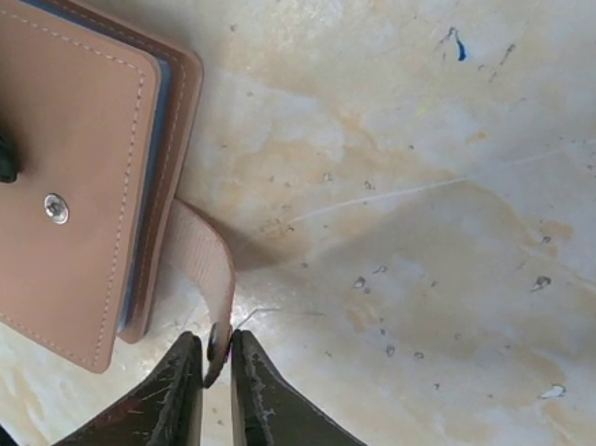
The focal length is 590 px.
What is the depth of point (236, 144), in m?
0.149
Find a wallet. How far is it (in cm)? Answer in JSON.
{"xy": [76, 82], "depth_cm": 14.0}
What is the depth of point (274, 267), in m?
0.162
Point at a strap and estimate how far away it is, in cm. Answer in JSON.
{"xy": [196, 252], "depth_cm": 17.0}
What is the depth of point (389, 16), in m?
0.117
